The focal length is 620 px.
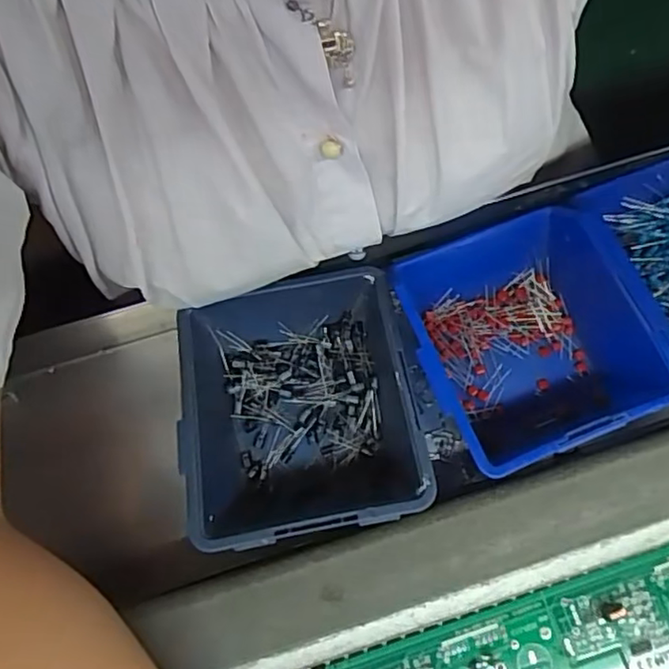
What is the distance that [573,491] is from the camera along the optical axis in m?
0.30

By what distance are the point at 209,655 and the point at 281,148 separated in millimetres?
230

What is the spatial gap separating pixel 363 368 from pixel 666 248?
7.82 inches

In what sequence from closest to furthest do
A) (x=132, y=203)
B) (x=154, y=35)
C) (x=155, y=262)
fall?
(x=154, y=35) < (x=132, y=203) < (x=155, y=262)

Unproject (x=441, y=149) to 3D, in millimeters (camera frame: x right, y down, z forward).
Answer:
(50, -87, 286)

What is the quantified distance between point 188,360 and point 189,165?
0.12 metres

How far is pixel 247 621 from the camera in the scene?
0.29 m

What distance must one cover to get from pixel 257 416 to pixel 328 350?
0.189 feet

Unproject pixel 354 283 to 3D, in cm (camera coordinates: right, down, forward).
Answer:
(1.2, -3.0, 35.8)

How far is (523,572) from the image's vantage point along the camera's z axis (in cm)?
29.4

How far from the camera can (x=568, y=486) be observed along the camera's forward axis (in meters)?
0.30

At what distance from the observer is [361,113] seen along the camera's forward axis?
269 millimetres

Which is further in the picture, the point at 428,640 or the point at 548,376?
the point at 548,376

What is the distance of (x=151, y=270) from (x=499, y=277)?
0.21 m

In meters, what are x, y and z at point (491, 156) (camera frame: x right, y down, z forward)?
(0.077, -0.087, 0.298)

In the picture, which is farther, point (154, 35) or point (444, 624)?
point (444, 624)

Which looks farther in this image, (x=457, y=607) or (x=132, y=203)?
(x=457, y=607)

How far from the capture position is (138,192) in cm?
25.7

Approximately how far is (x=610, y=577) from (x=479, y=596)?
0.215 ft

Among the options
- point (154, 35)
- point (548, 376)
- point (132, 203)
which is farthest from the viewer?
point (548, 376)

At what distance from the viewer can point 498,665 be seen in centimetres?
29.2

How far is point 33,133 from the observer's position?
0.23 meters

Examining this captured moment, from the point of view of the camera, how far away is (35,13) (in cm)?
19.8
